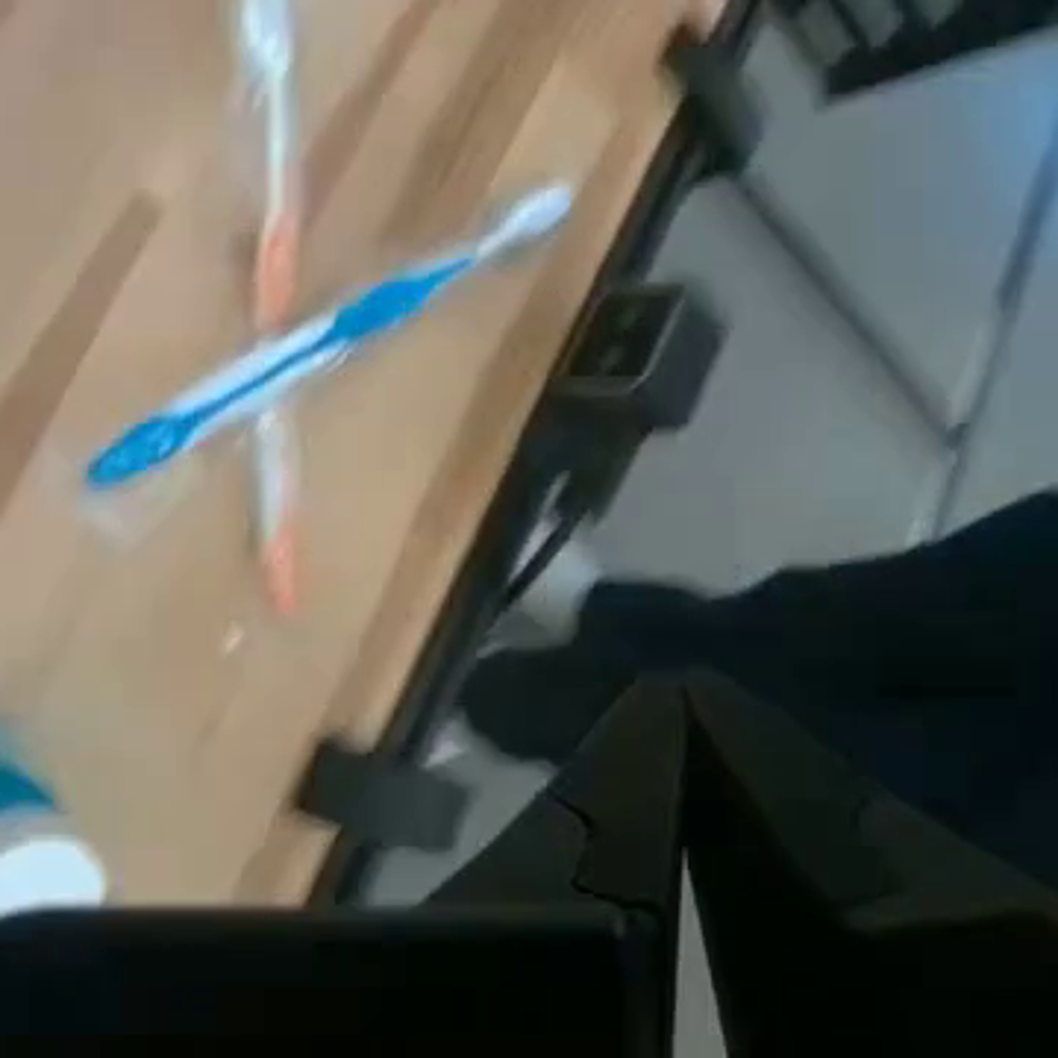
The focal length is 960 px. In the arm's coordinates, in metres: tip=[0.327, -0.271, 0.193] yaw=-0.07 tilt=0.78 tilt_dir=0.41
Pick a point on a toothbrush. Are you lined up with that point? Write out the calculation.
Toothbrush: pixel (310, 351)
Going straight down, the gripper lands at: (155, 599)
Offset right in the image ≈ 0.036 m
Offset up in the image ≈ 0.070 m
Image right, in the arm's axes = (cos(yaw), sin(yaw)) = (cos(-0.07), sin(-0.07)) = (0.998, -0.070)
Image up, in the arm's axes = (-sin(yaw), cos(yaw)) = (0.070, 0.998)
Move = offset right · image right + offset up · image up = 0.036 · (0.998, -0.070) + 0.070 · (0.070, 0.998) = (0.041, 0.067) m
Goal = tip + move = (0.327, -0.271) + (0.041, 0.067) = (0.368, -0.204) m
Distance to move = √(0.041² + 0.067²) = 0.079 m
Lined up (within 0.02 m)? 0.079 ≥ 0.02, so no
